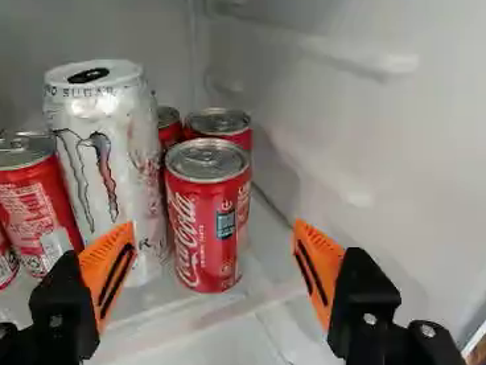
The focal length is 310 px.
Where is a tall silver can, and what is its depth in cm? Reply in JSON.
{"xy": [99, 107], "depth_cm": 17.0}
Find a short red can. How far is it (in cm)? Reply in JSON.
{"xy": [208, 169], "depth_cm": 19.5}
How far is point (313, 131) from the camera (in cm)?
23.6
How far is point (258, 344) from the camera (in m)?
0.375
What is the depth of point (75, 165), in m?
0.184
